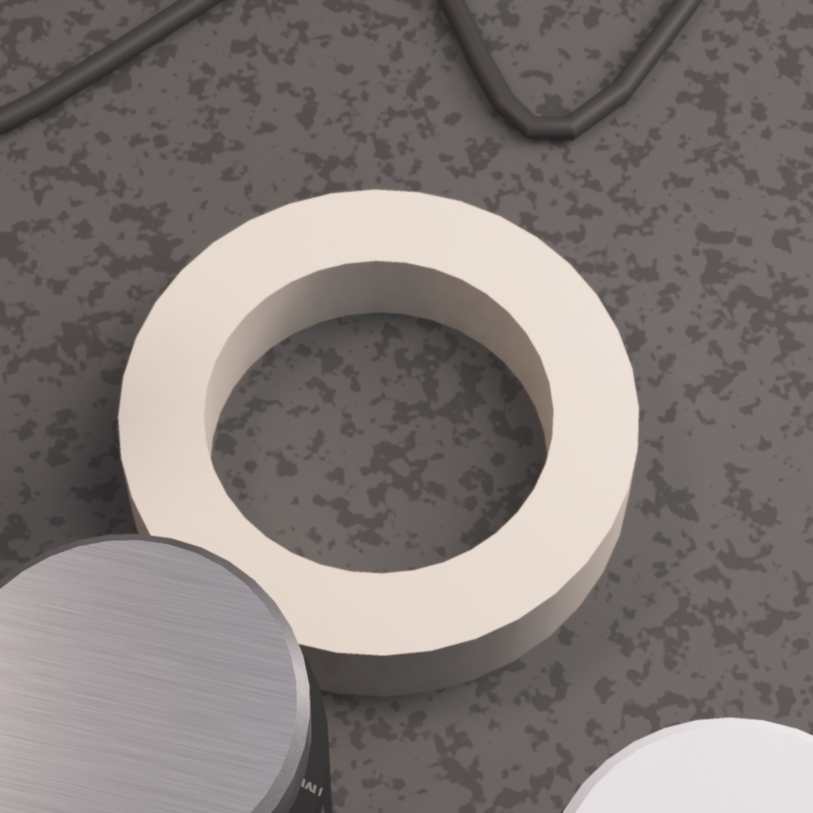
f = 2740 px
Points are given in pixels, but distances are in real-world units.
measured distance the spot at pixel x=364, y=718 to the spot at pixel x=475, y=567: 1.6 in.
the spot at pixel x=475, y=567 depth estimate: 22.8 in.
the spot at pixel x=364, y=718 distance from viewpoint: 23.2 in.
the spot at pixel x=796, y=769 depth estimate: 17.6 in.
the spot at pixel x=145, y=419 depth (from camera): 23.4 in.
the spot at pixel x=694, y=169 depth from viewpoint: 25.7 in.
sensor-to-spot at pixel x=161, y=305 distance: 23.9 in.
